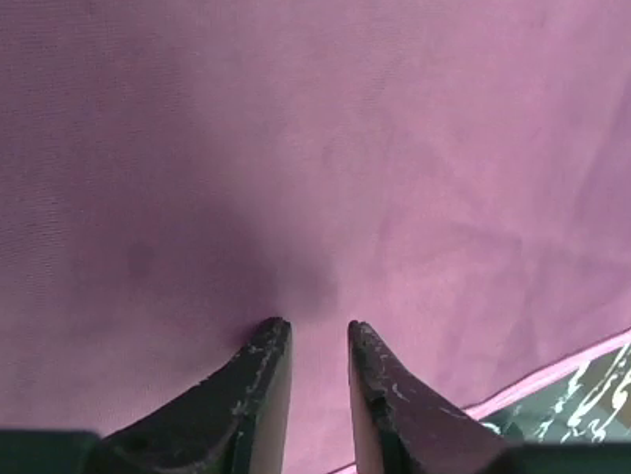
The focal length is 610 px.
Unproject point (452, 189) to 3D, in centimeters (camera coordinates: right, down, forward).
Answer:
(3.5, -1.2, 15.7)

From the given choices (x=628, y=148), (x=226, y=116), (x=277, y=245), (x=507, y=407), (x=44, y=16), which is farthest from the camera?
(x=507, y=407)

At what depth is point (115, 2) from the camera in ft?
0.30

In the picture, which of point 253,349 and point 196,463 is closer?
point 196,463

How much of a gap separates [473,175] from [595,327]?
131 millimetres

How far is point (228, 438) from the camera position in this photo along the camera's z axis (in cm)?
7.7

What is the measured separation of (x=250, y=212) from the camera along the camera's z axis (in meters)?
0.12

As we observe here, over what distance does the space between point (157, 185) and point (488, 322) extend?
13.4 centimetres

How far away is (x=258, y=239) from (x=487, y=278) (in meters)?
0.09

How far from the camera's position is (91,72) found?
0.09 meters

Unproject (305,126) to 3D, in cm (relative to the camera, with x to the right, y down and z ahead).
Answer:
(-0.2, -2.2, 12.1)

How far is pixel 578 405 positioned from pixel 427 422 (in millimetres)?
276

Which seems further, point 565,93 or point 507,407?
point 507,407

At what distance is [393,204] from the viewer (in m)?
0.15

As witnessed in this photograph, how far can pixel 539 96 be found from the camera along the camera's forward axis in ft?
0.51

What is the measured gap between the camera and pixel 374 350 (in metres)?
0.12

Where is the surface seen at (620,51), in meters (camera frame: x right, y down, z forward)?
(0.083, -0.051, 0.165)

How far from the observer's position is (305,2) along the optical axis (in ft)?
0.35

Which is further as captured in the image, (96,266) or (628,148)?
(628,148)

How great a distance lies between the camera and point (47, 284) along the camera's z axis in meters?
0.11

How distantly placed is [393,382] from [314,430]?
92mm

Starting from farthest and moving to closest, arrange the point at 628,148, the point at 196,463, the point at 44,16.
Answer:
1. the point at 628,148
2. the point at 44,16
3. the point at 196,463

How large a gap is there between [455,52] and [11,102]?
0.09m
